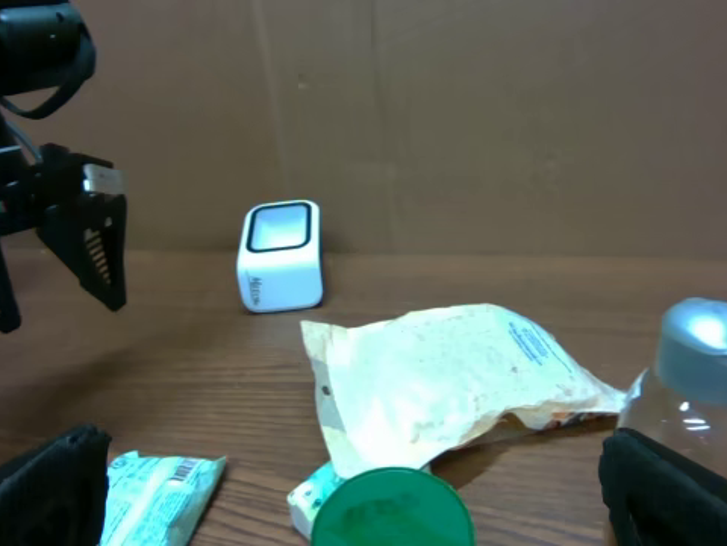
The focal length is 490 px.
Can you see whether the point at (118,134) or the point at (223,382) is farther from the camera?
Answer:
the point at (118,134)
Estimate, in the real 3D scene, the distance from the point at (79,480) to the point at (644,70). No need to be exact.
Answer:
57 centimeters
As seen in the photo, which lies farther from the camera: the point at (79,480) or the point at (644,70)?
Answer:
the point at (644,70)
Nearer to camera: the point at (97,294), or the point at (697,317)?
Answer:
the point at (697,317)
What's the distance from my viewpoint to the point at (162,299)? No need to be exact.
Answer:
60 centimeters
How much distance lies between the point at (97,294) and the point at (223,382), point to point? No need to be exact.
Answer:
15 centimeters
